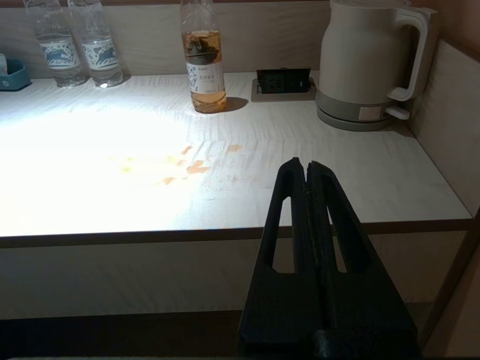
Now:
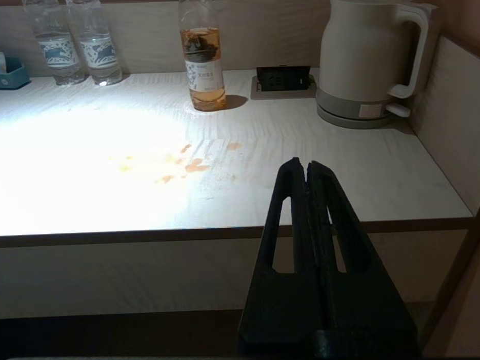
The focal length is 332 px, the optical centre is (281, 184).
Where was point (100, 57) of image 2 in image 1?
[101, 59]
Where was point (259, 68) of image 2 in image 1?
[259, 71]
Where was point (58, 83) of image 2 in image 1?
[59, 85]
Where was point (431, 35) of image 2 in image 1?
[430, 39]
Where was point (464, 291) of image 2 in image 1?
[463, 292]
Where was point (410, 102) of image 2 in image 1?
[409, 105]
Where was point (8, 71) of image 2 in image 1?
[10, 72]
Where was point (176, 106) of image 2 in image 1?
[177, 108]
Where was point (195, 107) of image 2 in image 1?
[196, 109]
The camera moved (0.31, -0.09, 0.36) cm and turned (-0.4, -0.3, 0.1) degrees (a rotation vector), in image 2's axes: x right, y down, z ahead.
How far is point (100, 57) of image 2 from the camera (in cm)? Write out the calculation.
Match in image 1: (101, 59)
Lens distortion: small
With the camera's turn undone = (101, 59) rotated by (0.4, 0.3, -0.1) degrees = (103, 57)
Shift in x = 103 − 100 = 3 px, too small to triangulate
Estimated depth ≈ 69.1 cm
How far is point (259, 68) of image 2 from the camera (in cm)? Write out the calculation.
Match in image 1: (259, 71)
Lens distortion: small
With the camera's turn undone = (259, 71) rotated by (0.4, 0.3, -0.1) degrees = (260, 68)
Shift in x = 260 − 259 = 1 px, too small to triangulate
Estimated depth ≈ 67.9 cm
